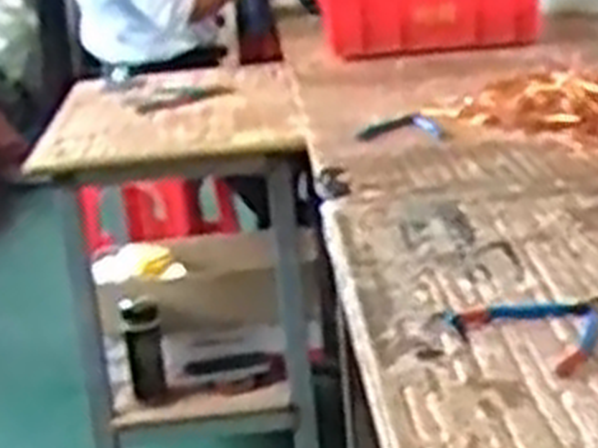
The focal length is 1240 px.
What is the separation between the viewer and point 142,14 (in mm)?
2910

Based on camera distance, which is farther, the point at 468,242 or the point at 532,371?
the point at 468,242

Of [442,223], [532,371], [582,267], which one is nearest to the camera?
[532,371]

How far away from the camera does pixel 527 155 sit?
161.5 centimetres

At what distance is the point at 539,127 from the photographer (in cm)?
173.2

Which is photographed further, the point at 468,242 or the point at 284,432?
the point at 284,432

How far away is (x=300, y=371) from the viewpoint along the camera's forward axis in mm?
2375

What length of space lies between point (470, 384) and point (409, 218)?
0.44 metres

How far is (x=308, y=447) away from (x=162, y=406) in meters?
0.29

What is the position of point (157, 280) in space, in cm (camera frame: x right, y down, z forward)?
(-27.4, 11.0, 242.9)

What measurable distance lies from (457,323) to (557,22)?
145.0 centimetres

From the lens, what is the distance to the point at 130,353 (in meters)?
2.37

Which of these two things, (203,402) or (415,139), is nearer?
(415,139)

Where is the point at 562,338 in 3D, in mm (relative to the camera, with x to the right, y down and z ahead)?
(222, 96, 1037)

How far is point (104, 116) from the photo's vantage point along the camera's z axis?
249.3 centimetres

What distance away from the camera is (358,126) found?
1846 mm

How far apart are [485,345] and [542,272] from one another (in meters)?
0.18

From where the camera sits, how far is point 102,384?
2.31 metres

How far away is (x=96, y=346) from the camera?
233.8 cm

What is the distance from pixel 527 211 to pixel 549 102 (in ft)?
1.57

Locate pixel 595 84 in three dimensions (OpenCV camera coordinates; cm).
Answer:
(44.0, -20.7, 182.7)

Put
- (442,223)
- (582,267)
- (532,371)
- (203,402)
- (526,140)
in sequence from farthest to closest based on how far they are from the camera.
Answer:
(203,402), (526,140), (442,223), (582,267), (532,371)

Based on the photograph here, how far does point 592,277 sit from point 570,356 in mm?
183
